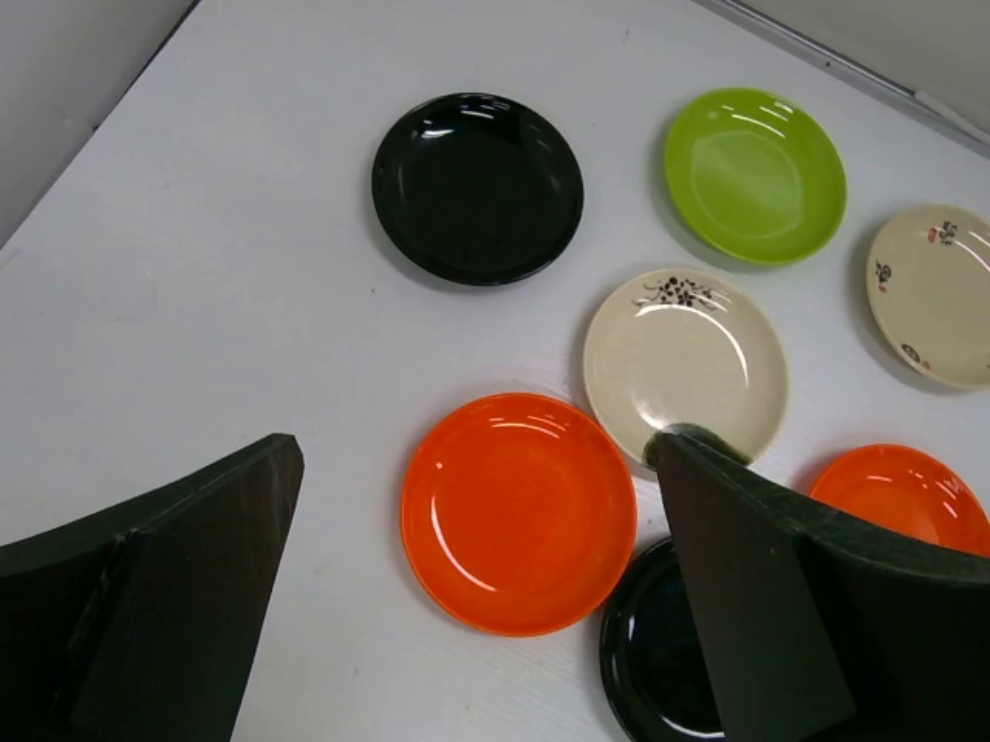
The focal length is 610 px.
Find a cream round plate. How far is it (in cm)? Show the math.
Position in the image: (682, 351)
Endpoints: (680, 269), (688, 429)
Size in the image = √((688 - 680)² + (429 - 269)²) = 160 px
Real size ≈ 12.0 cm
Distance = focal length × real size / size in the image = 610 × 12.0 / 160 = 45.8 cm
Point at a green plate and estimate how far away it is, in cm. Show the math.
Position in the image: (751, 166)
Endpoints: (686, 108), (823, 244)
Size in the image = √((823 - 686)² + (244 - 108)²) = 193 px
Real size ≈ 15.0 cm
Distance = focal length × real size / size in the image = 610 × 15.0 / 193 = 47.4 cm
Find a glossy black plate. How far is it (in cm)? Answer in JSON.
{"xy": [655, 676], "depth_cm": 37.6}
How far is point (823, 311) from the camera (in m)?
0.462
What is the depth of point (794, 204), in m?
0.475
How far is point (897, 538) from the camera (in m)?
0.082
